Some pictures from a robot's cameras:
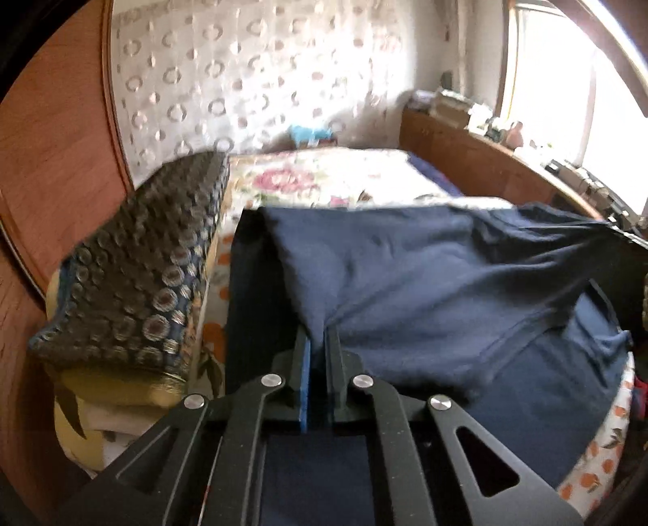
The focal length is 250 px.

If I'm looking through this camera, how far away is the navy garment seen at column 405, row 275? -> Approximately 8.1 inches.
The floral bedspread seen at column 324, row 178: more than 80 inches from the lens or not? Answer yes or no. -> No.
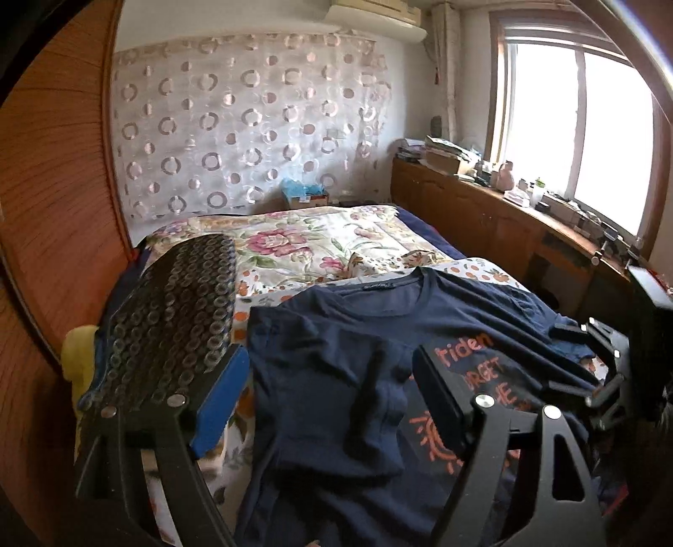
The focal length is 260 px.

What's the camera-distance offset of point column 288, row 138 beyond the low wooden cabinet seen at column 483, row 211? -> Just about 12.7 inches.
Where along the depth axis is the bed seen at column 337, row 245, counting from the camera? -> The bed seen at column 337, row 245 sits about 43.0 inches away.
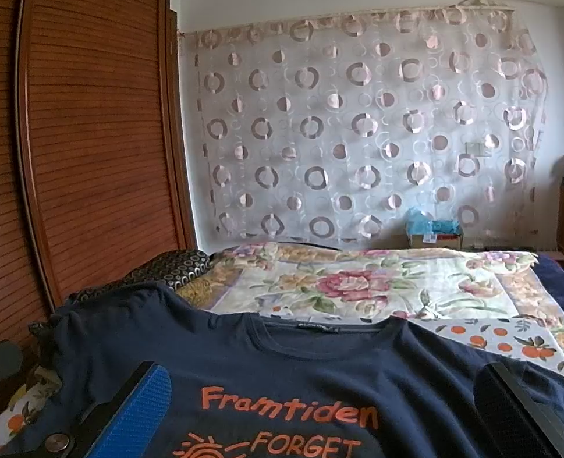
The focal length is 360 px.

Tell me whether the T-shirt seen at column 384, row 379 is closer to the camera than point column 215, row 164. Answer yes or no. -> Yes.
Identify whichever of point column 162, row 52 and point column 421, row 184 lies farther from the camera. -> point column 421, row 184
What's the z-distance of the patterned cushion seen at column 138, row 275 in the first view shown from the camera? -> The camera is 5.7 inches from the patterned cushion seen at column 138, row 275 in the first view shown.
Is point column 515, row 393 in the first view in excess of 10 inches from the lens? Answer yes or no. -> No.
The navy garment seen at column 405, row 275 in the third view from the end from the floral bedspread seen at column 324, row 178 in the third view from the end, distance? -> About 35.1 inches, straight-line.
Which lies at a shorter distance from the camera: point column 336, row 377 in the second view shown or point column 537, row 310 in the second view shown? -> point column 336, row 377 in the second view shown
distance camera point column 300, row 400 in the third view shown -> That's 11.1 inches.
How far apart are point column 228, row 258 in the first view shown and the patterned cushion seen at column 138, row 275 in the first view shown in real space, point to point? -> They're about 4.4 inches apart.
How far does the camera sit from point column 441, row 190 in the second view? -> The depth is 66.9 inches.
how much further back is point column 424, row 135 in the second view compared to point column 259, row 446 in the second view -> It's 72.7 inches deeper.
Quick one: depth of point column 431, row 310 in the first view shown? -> 7.2 inches, roughly.
